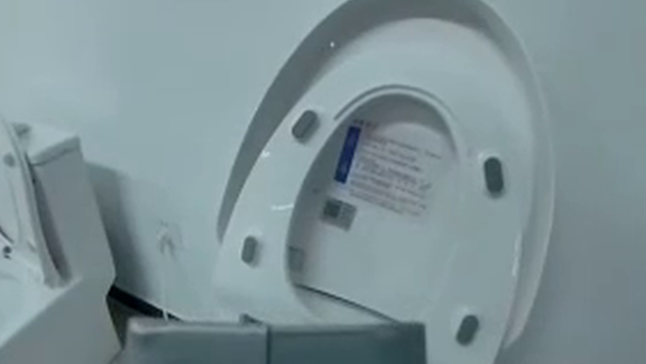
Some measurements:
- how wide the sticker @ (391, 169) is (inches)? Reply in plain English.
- It measures about 4.8 in.
